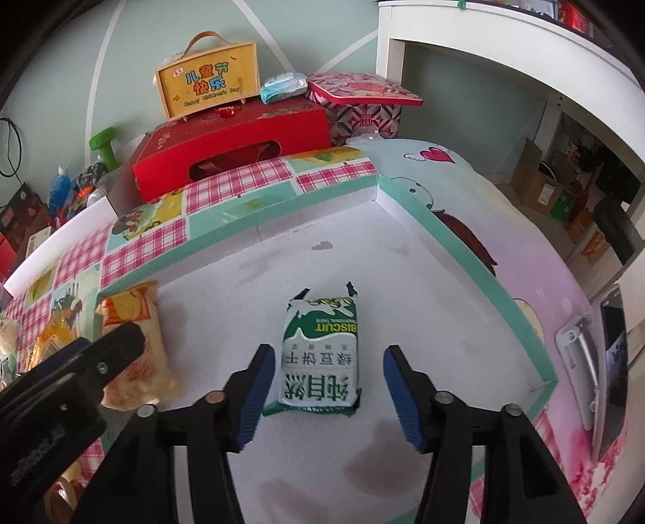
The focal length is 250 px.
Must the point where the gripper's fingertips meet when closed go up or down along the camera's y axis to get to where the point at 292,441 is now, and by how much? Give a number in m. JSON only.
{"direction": "down", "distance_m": 0.055}

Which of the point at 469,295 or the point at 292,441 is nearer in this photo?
the point at 292,441

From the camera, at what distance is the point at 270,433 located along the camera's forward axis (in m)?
0.125

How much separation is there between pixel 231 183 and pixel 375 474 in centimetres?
29.7

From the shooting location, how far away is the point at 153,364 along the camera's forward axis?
129mm

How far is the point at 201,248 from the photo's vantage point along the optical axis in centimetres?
18.5

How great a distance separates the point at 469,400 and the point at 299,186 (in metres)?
0.242

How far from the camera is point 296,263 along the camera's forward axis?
194 mm

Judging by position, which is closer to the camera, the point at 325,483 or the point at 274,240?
the point at 325,483

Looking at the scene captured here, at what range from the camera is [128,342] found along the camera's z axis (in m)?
0.091

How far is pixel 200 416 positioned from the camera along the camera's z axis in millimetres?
63

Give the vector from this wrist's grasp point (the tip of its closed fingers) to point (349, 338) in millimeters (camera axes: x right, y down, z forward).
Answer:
(11, -7, 2)

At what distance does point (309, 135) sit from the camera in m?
0.356

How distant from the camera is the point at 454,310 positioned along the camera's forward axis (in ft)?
0.536

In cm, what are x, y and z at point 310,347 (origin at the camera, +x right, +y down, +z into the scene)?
(-0.8, 3.3, 12.7)

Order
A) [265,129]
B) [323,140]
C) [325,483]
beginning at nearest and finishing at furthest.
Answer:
[325,483] → [265,129] → [323,140]

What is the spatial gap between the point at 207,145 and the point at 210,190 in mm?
134

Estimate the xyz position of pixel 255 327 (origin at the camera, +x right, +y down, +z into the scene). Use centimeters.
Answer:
(-4.9, 3.0, 16.5)

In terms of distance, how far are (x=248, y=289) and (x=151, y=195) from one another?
28.8cm

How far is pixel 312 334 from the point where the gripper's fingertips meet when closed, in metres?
0.013

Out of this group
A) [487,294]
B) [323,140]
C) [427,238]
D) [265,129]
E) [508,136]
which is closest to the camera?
[487,294]

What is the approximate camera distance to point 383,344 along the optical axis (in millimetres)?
155

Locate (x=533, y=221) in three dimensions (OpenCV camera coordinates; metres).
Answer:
(1.097, -0.334, 0.942)

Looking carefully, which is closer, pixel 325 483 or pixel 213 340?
pixel 325 483

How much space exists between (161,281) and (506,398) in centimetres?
28.5

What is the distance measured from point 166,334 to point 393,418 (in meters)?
0.173

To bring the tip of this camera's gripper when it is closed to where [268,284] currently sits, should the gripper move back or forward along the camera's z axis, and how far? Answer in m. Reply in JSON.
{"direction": "forward", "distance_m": 0.055}
